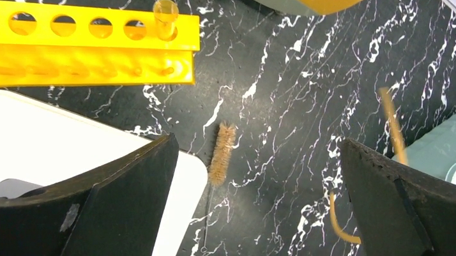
fingertip plane to the orange-yellow holed rack at column 91, row 43 = 144 mm
side offset the orange-yellow holed rack at column 91, row 43 = left by 168 mm
